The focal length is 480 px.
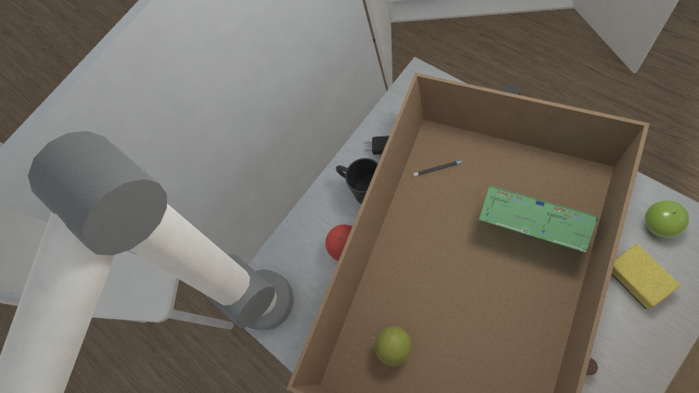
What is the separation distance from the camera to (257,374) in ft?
5.77

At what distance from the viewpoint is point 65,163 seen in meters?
0.46

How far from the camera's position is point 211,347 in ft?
6.01

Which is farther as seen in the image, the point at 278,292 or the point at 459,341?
the point at 278,292

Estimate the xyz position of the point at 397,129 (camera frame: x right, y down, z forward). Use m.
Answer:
(0.088, -0.124, 0.873)

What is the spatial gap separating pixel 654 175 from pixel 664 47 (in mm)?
547

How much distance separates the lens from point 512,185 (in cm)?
95.1

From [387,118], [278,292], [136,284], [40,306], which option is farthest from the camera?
[136,284]

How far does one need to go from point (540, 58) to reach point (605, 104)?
0.32 m

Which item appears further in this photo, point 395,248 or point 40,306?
point 395,248

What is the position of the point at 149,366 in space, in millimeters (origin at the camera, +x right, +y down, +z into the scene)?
(-784, 664, 1860)

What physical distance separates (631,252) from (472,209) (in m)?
0.28

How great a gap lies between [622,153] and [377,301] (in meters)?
0.53

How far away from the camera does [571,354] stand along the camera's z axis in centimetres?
76.8

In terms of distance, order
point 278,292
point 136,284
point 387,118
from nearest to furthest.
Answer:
point 278,292 < point 387,118 < point 136,284

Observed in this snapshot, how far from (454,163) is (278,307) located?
461 mm

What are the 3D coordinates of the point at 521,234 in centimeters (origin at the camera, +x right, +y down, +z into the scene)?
(33.1, 7.3, 91.5)

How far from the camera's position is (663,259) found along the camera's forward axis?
0.85 m

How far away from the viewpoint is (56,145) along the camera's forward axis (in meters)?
0.47

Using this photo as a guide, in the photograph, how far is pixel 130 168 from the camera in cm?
47.0

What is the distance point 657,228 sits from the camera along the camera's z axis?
82.9 cm

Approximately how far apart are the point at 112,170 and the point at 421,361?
644 mm

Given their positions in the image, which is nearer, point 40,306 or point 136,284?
point 40,306
